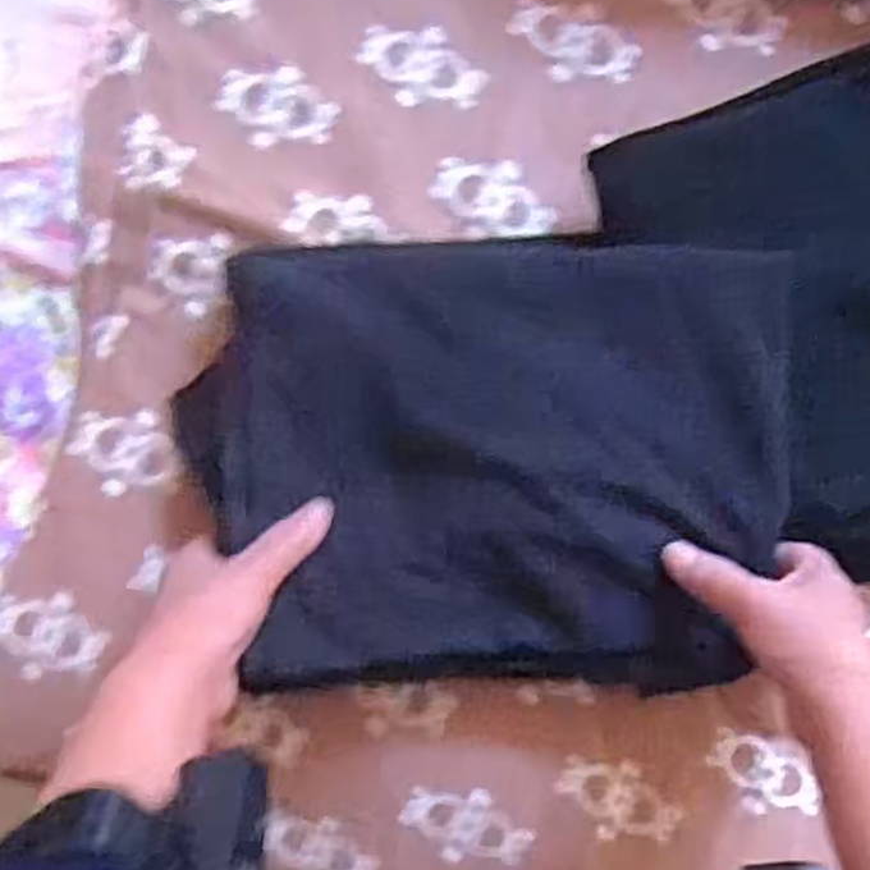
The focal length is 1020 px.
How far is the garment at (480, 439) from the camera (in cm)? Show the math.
Endpoints: (180, 459), (787, 459)
Actual size ≈ 34.4 cm
Apparent size = 787 - 180 = 607 px
Distance from the camera = focal length * actual size / apparent size = 1020 * 34.4 / 607 = 57.8 cm
